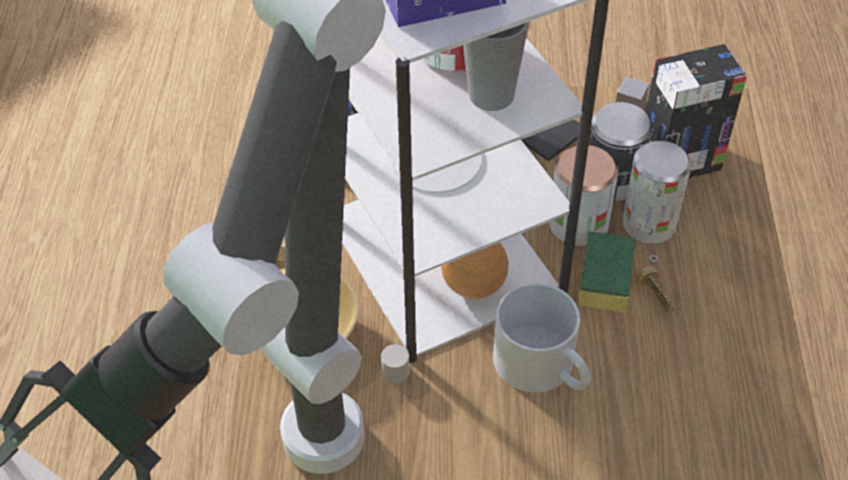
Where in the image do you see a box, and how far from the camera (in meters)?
[696,104], 1.436 meters

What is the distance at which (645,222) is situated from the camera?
1.445m

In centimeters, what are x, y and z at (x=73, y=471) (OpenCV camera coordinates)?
(-61.5, 40.6, 209.5)

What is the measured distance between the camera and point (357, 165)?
1354 mm

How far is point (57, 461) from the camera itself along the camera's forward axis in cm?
210.8

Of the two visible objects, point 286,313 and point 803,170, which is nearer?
point 286,313

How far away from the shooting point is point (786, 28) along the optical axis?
9.236 ft

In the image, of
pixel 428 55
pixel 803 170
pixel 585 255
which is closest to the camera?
pixel 428 55

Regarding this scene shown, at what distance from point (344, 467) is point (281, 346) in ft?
0.641

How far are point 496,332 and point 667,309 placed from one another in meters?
0.221

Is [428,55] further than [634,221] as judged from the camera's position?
No

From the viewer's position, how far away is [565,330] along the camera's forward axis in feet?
4.487

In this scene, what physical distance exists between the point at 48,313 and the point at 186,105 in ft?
1.977

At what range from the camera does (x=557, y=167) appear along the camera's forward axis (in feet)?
4.639

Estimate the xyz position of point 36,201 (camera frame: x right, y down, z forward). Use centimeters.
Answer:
(-80.9, -8.0, 249.4)

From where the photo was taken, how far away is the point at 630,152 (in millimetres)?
1449

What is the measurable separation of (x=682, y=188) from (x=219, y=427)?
107.7cm

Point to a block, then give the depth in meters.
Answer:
[633, 92], 1.599 meters

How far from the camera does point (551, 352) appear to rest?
4.215ft
